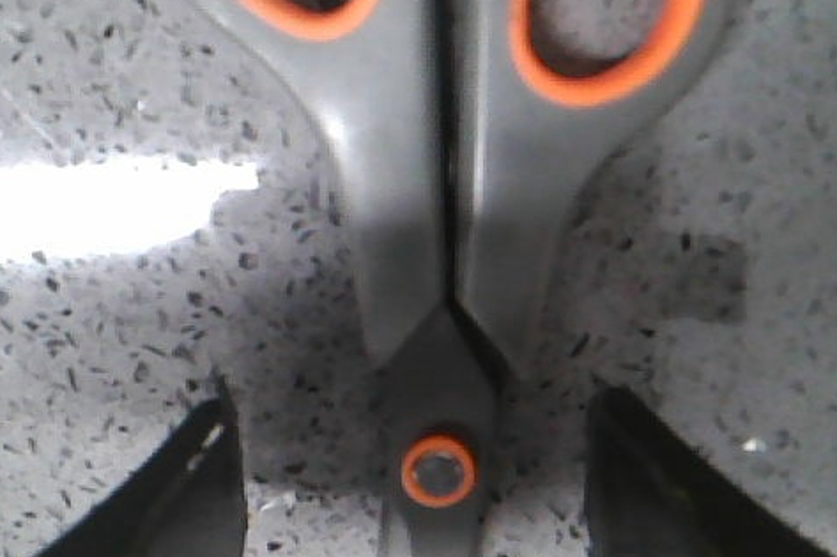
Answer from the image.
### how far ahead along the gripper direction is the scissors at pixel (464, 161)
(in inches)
Roughly 0.4 in.

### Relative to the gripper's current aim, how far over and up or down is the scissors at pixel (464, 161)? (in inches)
0.2 in right, 1.5 in up.

